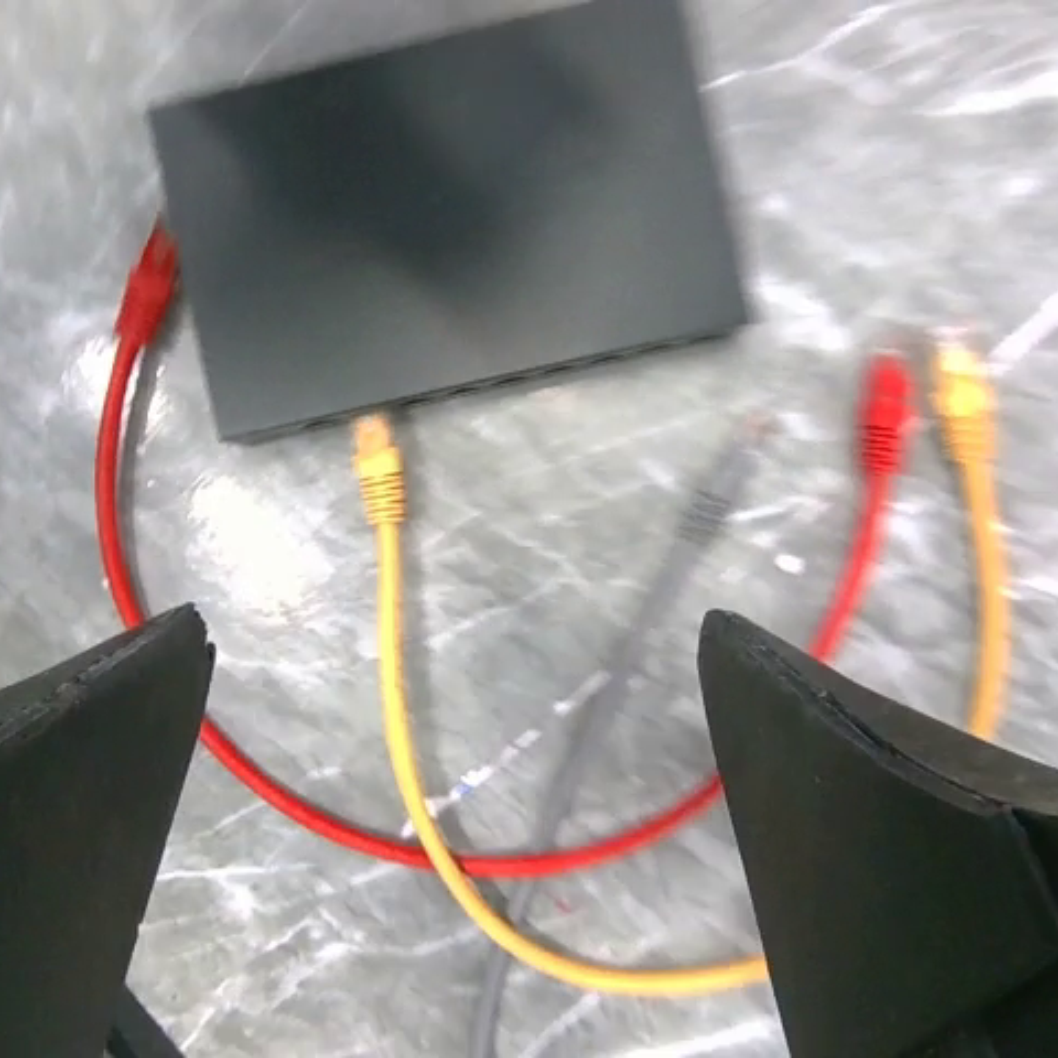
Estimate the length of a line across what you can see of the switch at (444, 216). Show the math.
Actual span: about 15.5 cm
Edges: (184, 276), (715, 154)
Apparent span = sqrt((715 - 184)^2 + (276 - 154)^2) = 545 px
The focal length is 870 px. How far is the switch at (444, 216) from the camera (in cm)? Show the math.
Depth = focal length * actual span / apparent span = 870 * 15.5 / 545 = 24.7 cm
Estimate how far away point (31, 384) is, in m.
0.278
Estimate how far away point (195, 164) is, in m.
0.249
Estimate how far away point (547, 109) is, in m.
0.242
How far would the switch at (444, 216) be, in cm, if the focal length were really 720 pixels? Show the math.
Depth = focal length * actual span / apparent span = 720 * 15.5 / 545 = 20.5 cm
